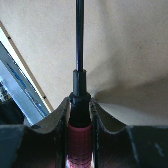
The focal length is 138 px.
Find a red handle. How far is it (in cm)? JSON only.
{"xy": [79, 143], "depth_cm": 10.2}
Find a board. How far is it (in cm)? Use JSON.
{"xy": [138, 42], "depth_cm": 8.1}
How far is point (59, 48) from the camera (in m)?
0.15
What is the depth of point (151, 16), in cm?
6.9
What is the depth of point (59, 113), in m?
0.10
